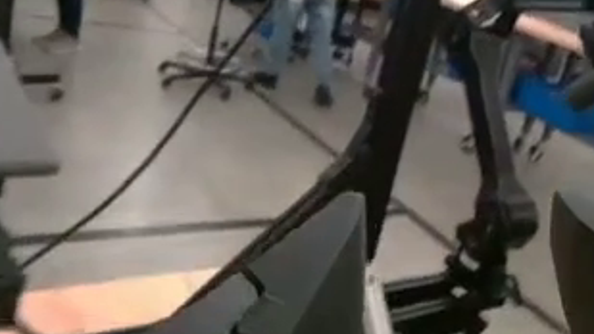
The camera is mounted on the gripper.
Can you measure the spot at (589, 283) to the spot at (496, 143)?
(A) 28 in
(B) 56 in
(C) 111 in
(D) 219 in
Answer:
A
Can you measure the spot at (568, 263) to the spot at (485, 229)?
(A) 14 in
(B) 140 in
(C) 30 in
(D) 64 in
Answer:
C
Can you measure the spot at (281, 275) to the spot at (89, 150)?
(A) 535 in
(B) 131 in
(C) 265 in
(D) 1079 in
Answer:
B
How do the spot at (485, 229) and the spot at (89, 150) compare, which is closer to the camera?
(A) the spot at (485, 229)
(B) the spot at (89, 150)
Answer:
A
